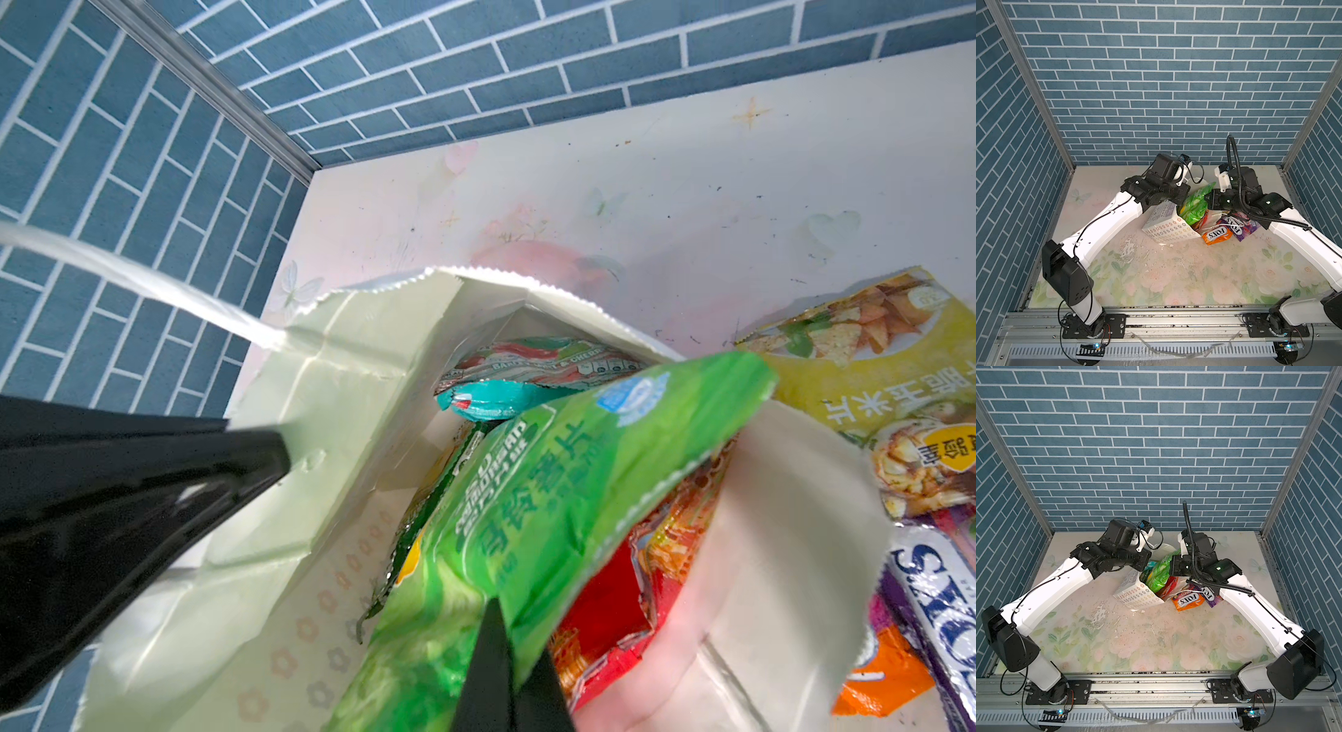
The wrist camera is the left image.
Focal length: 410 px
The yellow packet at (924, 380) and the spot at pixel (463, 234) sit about 43 centimetres from each other.
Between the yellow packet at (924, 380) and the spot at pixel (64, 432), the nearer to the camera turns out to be the spot at pixel (64, 432).
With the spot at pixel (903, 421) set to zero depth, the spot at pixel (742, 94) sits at 17 centimetres.
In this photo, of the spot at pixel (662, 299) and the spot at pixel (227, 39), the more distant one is the spot at pixel (227, 39).
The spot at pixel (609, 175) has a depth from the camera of 44 centimetres.
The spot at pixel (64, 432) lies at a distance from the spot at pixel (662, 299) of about 38 centimetres.
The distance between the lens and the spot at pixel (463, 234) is 51 centimetres.
